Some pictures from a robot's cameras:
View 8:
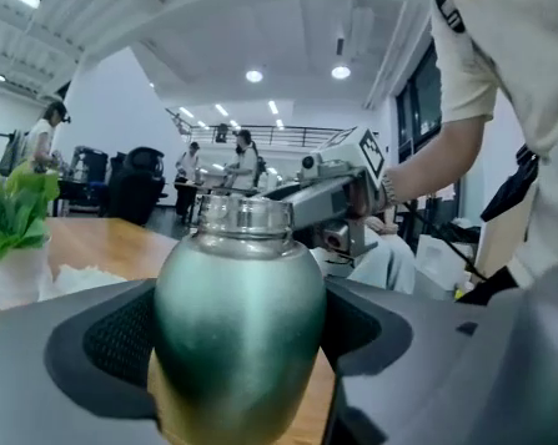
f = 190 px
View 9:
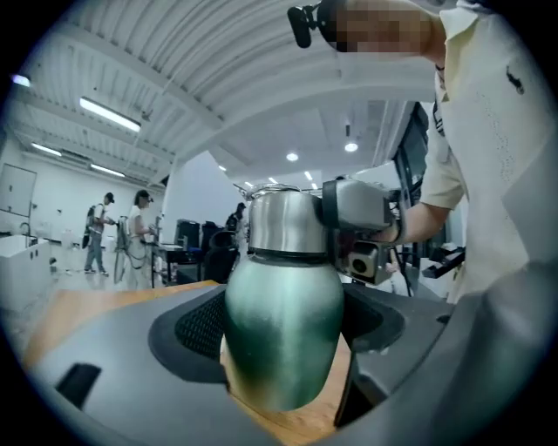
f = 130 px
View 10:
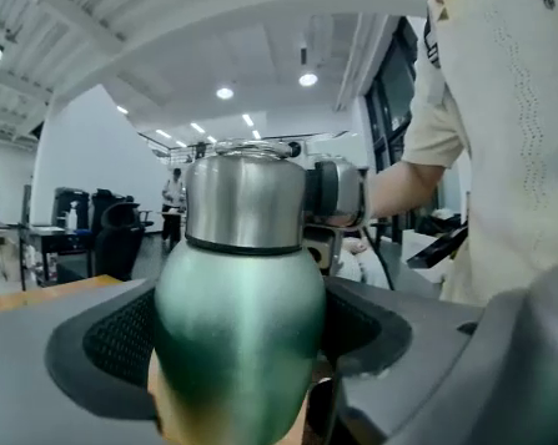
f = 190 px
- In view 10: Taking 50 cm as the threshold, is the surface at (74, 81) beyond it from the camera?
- yes
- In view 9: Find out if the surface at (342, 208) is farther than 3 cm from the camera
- yes
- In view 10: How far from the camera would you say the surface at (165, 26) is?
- 93.2 cm.
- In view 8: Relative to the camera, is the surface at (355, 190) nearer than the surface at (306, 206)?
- no
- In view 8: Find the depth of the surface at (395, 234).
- It's 116.9 cm away.
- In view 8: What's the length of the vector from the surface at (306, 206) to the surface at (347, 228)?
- That's roughly 8.3 cm.
